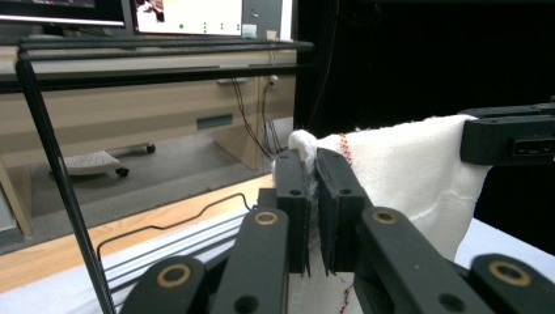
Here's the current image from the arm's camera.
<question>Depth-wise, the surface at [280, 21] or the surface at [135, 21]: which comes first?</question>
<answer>The surface at [135, 21].</answer>
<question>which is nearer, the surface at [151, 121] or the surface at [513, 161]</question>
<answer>The surface at [513, 161].</answer>
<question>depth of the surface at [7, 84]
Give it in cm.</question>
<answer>About 75.7 cm.</answer>
